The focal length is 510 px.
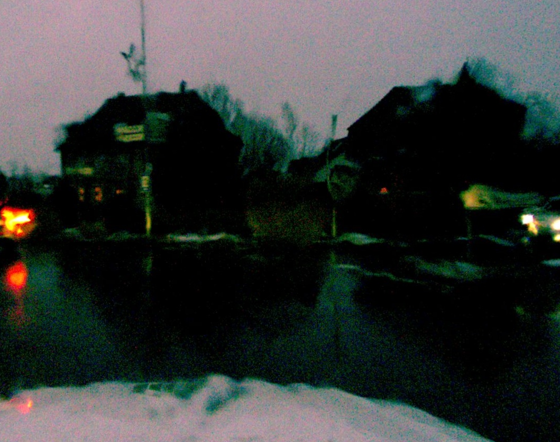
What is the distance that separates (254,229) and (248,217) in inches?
17.3

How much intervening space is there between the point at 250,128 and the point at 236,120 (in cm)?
81

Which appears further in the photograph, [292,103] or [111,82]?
[292,103]

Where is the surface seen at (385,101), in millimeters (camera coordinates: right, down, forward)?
(7728, -9227, 42053)

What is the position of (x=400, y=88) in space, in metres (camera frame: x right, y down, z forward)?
(8.94, -10.33, 42.49)

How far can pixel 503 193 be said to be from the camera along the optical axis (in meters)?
11.2

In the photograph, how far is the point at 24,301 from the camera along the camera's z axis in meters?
6.73

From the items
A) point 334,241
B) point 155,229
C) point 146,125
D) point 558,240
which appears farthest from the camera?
point 155,229

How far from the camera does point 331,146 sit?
16530mm

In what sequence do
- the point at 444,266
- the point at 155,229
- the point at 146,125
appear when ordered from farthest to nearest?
the point at 155,229
the point at 146,125
the point at 444,266

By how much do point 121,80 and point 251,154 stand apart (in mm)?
7402

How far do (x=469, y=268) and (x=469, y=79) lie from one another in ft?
46.8

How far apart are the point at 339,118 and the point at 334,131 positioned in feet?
1.37

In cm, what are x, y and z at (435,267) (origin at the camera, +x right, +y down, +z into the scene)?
(287, 87, 1094)

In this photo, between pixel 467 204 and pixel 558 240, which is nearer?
pixel 467 204

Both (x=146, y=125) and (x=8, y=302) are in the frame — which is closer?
(x=8, y=302)

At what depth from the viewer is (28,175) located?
30.8 m

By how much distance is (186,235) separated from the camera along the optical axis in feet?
57.5

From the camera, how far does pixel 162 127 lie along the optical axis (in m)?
17.0

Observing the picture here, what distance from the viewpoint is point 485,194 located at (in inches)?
442

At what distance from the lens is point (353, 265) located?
11.2 m

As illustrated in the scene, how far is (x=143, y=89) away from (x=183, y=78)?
1.42 meters

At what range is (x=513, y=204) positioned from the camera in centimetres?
1118
